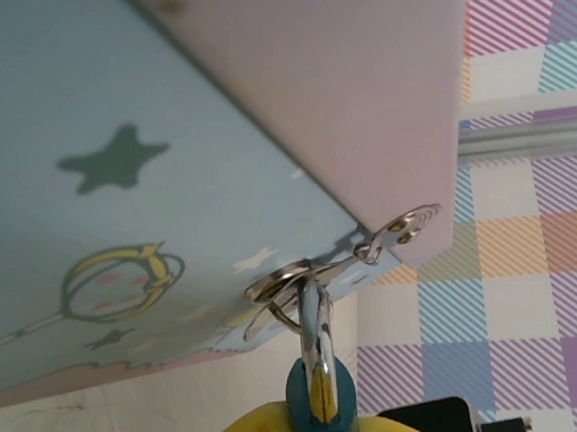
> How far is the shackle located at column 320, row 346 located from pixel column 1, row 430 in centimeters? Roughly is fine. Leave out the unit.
11
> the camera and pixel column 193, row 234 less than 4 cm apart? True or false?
False.
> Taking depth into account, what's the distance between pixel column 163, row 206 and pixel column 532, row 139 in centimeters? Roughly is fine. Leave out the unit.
77
